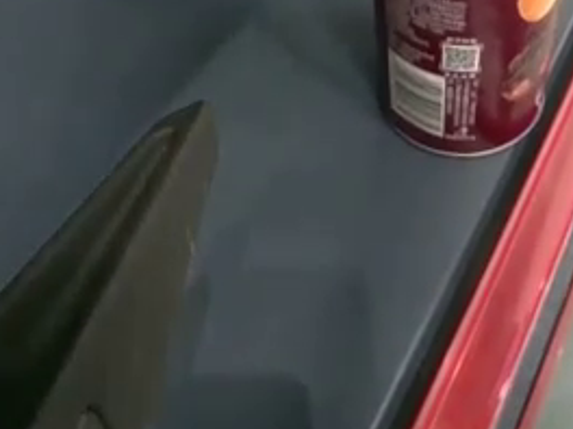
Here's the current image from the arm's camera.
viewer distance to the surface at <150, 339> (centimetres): 10.0
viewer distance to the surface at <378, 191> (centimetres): 25.9
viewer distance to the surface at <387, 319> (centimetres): 23.2
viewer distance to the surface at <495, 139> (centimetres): 25.5
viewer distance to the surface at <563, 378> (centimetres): 107.1
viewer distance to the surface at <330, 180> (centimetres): 26.5
